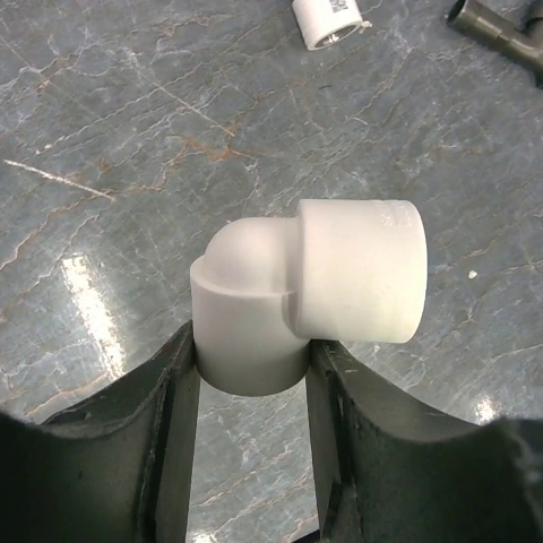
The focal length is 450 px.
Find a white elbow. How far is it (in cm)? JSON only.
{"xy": [344, 272], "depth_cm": 11.0}
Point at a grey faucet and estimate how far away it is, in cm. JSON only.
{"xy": [518, 35], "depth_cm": 31.3}
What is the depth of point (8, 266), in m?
0.275
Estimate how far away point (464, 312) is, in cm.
35.2
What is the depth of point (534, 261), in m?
0.361
